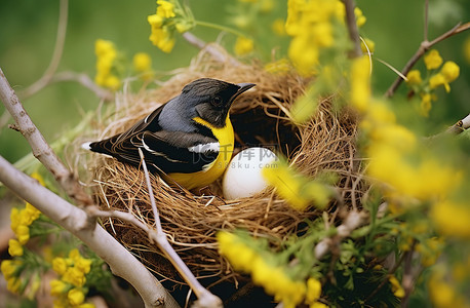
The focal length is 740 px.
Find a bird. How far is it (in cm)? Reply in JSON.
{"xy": [183, 136], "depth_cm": 46.8}
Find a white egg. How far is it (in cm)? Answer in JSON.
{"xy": [247, 172], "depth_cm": 47.1}
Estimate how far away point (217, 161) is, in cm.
47.2
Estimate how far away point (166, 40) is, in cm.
46.3
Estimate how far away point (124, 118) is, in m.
0.523
